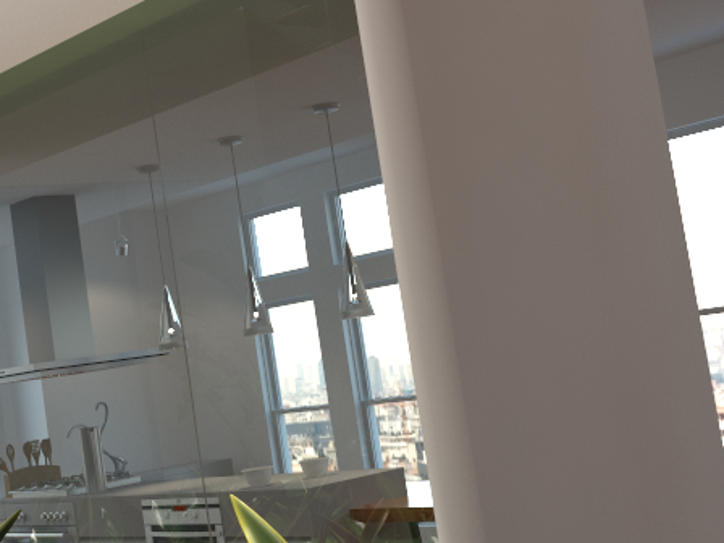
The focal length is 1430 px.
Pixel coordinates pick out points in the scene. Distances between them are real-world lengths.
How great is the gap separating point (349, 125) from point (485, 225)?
156 centimetres

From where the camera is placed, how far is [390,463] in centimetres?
304

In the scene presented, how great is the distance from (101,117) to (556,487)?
2488mm

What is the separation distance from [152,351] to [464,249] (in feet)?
7.24

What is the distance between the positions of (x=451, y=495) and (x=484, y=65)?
47 cm

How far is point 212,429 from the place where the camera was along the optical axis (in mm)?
3481

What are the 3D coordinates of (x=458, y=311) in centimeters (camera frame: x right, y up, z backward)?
(10, -4, -155)

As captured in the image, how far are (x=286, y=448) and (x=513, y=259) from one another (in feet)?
6.04

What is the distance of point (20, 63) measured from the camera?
12.3ft

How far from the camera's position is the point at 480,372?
154 cm

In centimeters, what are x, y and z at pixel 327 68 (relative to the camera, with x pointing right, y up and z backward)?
(-8, 44, -310)

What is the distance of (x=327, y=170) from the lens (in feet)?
10.2

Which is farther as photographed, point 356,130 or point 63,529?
point 63,529

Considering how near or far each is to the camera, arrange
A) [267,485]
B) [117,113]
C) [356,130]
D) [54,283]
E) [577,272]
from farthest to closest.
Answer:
[54,283] → [117,113] → [267,485] → [356,130] → [577,272]

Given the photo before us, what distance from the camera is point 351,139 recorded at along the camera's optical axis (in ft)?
10.0

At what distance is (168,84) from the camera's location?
138 inches

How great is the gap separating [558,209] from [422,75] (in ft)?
0.69

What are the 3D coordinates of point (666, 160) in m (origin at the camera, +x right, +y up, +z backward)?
(0.34, 0.12, -1.61)

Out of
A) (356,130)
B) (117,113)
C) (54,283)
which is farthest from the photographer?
(54,283)

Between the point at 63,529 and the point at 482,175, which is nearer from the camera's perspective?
the point at 482,175

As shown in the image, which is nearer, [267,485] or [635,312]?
[635,312]

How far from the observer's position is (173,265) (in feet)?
11.7

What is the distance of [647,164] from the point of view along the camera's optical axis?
157cm
